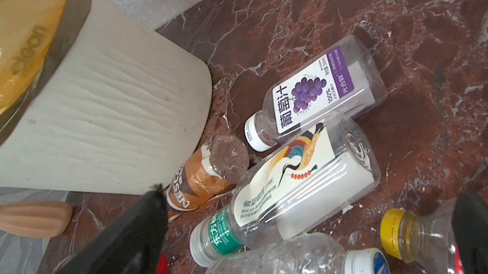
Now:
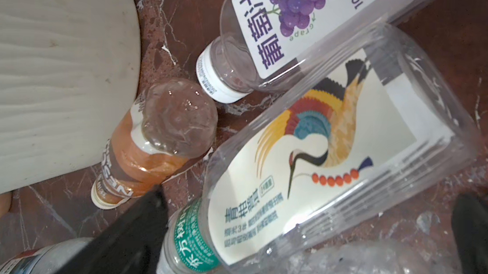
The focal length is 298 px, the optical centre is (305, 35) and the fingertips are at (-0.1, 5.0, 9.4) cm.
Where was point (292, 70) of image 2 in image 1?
[296, 130]
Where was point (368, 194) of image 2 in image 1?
[314, 181]
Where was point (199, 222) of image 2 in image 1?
[228, 211]
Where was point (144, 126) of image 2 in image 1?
[210, 158]
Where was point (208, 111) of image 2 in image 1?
[244, 158]
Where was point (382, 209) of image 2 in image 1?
[327, 207]
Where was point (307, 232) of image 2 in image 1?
[282, 205]
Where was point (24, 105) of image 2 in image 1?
[142, 131]
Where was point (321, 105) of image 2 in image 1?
[302, 142]
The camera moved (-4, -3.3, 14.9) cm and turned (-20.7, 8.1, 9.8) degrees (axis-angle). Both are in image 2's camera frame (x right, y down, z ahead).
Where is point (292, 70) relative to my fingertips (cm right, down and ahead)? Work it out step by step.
Same point in image 1: (296, 130)
Lens distortion: small, but non-square pixels can throw off triangulation
Estimated depth: about 15.7 cm
Right of the camera = (x - centre x) * depth / focal length = (292 - 305) * 15.7 / 298 = -0.7 cm
Down from the camera = (y - centre y) * depth / focal length = (70 - 35) * 15.7 / 298 = 1.8 cm
Offset = (right, down, depth) - fingertips = (-0.7, 1.8, 15.7) - (-0.1, 5.0, 9.4) = (-0.6, -3.2, 6.3) cm
If I closed now, would that point be between the fingertips? no
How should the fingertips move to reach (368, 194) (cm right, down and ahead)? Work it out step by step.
Same point in image 1: (314, 181)
Lens distortion: small
Corrected for the turn = (314, 181) rotated by (20.7, -8.1, -9.8) degrees = (286, 64)
Disparity in y = 64 - 194 = -130 px
Pixels from centre = 64 - 35 = 29 px
Depth = (focal length * move down - pixels from centre * move ahead) / disparity = (298 * (-3.3) - 29 * 14.9) / (-130) = (-983.4 - 432.1) / (-130) = -1415.5 / (-130) = 10.9 cm
Right of the camera: about 2.3 cm
Down from the camera: about 5.5 cm
Offset = (right, down, depth) - fingertips = (2.3, 5.5, 10.9) - (-0.1, 5.0, 9.4) = (2.4, 0.5, 1.5) cm
If I closed now, would that point be between the fingertips? maybe
